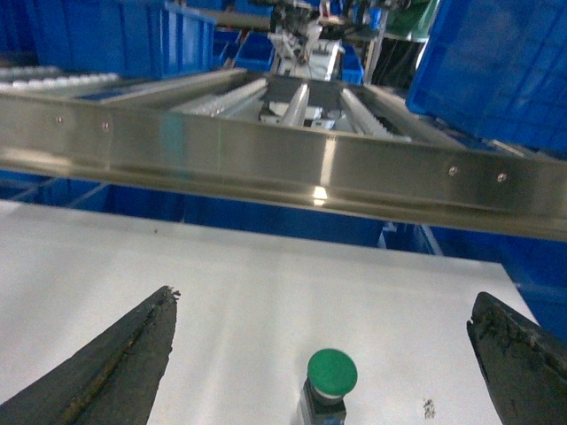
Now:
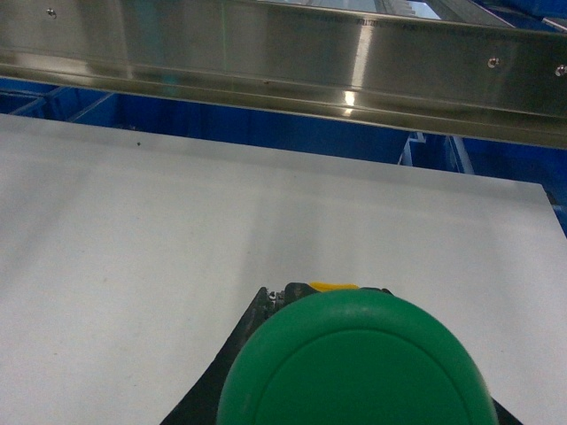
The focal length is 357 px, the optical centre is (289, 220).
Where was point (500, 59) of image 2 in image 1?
[458, 169]
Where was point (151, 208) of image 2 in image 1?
[171, 288]
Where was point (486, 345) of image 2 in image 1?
[479, 404]
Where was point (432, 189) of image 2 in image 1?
[414, 269]
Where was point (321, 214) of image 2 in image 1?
[323, 292]
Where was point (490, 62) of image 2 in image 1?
[450, 170]
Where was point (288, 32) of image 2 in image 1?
[298, 146]
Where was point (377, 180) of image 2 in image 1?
[367, 261]
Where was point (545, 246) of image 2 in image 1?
hidden
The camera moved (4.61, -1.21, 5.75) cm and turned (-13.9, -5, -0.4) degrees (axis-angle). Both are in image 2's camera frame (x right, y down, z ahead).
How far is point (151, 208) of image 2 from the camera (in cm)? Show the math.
Match in image 1: (171, 288)
Lens distortion: small
Without the rotation = (171, 288) rotated by (13.9, 5, 0.4) degrees = (206, 199)
Disparity in x = 206 - 151 = 55 px
Pixels from centre = 206 - 289 = -83 px
Depth = (focal length * move right - pixels from centre * move ahead) / disparity = (357 * 4.61 - (-83) * 5.75) / 55 = (1645.77 - (-477.25)) / 55 = 2123.02 / 55 = 38.6 cm
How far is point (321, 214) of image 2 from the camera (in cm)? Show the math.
Match in image 1: (323, 292)
Lens distortion: small
Without the rotation = (323, 292) rotated by (13.9, 5, 0.4) degrees = (354, 205)
Disparity in x = 354 - 321 = 33 px
Pixels from centre = 354 - 289 = 65 px
Depth = (focal length * move right - pixels from centre * move ahead) / disparity = (357 * 4.61 - 65 * 5.75) / 33 = (1645.77 - 373.75) / 33 = 1272.02 / 33 = 38.5 cm
